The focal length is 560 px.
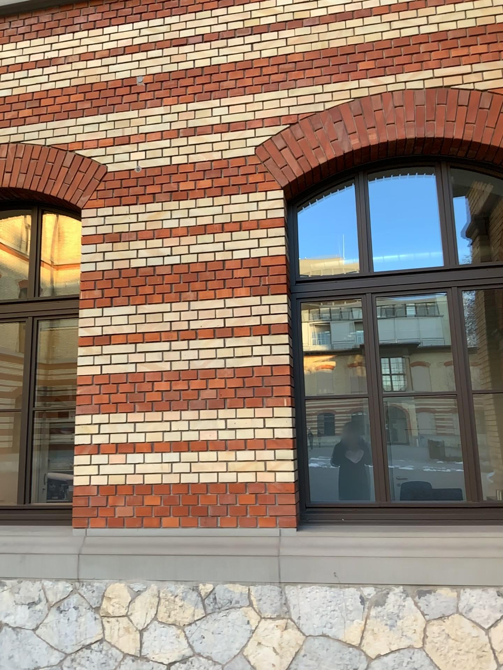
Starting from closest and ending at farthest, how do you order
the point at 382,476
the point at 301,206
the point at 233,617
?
the point at 233,617 → the point at 382,476 → the point at 301,206

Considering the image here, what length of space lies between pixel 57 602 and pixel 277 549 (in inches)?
59.5

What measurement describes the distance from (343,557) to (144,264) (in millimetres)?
2419

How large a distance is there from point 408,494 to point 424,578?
0.58 meters

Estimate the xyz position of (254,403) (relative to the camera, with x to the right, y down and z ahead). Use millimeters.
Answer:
(25, 512, 3777)

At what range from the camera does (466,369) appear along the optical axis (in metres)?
3.79

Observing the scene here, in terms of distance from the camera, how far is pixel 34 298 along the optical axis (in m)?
4.52

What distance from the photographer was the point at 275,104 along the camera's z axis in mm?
4156

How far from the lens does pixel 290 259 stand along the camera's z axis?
406 cm

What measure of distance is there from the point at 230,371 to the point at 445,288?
1.62 metres

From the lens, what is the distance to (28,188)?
14.6 ft

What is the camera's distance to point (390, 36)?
4.09m

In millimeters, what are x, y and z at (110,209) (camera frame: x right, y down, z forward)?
(-1072, -905, 4250)

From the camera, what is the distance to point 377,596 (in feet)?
10.9

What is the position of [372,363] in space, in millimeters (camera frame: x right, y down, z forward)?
(859, 255, 3930)

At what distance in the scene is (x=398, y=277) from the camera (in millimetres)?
3984

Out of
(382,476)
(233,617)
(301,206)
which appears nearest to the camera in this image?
(233,617)

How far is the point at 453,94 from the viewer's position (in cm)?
389

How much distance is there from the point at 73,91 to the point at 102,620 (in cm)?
395

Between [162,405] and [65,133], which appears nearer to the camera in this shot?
[162,405]

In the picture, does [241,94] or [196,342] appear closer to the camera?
[196,342]

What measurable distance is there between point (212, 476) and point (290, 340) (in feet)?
3.49
